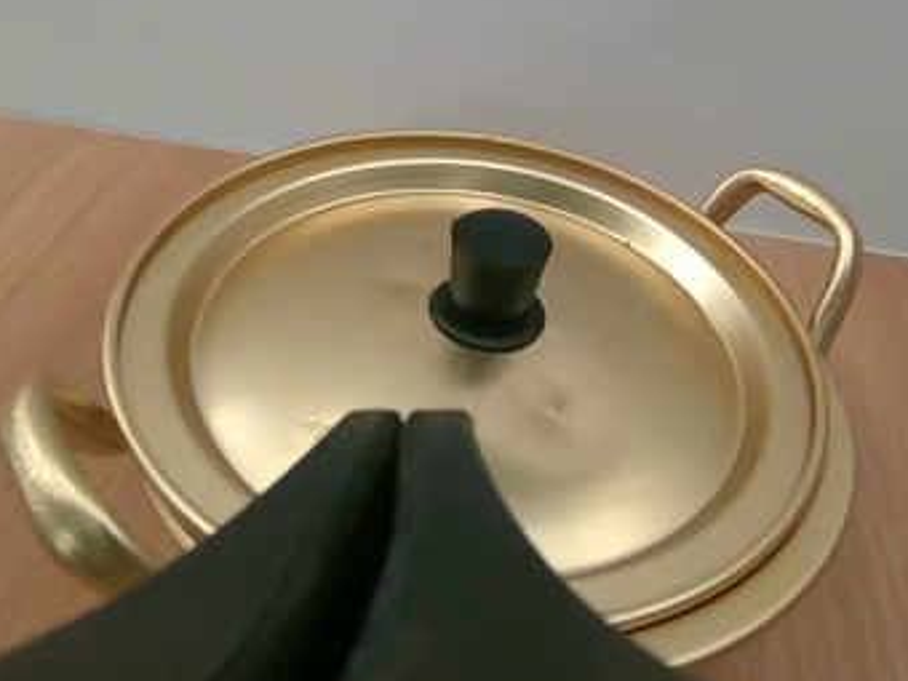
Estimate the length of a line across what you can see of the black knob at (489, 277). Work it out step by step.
Actual span ≈ 3.2 cm
Opposite edges: (482, 352), (497, 208)
Apparent span = √((497 − 482)² + (352 − 208)²) = 145 px
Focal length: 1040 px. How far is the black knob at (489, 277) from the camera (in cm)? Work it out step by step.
Depth = focal length × actual span ÷ apparent span = 1040 × 3.2 ÷ 145 = 23.0 cm
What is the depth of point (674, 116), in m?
0.422
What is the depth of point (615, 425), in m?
0.224
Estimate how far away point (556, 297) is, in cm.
25.5
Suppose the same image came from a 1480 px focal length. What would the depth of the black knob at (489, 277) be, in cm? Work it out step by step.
Depth = focal length × actual span ÷ apparent span = 1480 × 3.2 ÷ 145 = 32.7 cm
